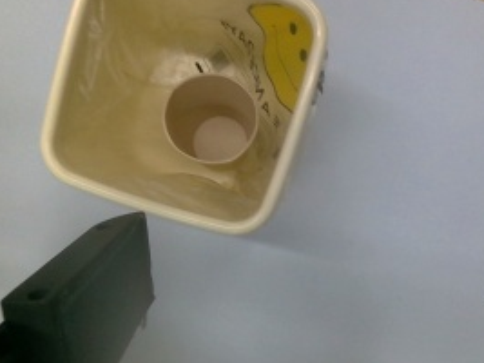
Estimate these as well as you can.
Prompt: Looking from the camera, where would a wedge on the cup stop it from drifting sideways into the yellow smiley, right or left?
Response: Right

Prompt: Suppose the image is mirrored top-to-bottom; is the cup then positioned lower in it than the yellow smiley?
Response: No

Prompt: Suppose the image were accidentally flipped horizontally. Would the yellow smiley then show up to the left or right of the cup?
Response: Left

